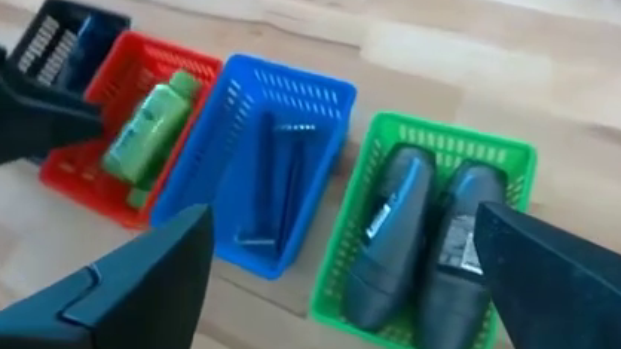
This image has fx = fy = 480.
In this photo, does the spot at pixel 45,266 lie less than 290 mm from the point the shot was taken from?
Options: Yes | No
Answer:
No
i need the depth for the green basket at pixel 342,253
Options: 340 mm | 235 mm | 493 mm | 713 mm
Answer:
340 mm
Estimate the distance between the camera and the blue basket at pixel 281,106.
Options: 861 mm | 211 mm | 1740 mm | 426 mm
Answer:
426 mm
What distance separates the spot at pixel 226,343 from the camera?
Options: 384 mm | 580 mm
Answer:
384 mm
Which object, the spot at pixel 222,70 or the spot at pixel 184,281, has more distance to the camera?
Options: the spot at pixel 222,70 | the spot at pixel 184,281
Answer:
the spot at pixel 222,70
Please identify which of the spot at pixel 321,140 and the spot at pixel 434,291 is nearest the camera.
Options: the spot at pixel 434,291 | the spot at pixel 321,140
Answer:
the spot at pixel 434,291
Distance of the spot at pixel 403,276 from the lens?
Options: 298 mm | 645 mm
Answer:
298 mm
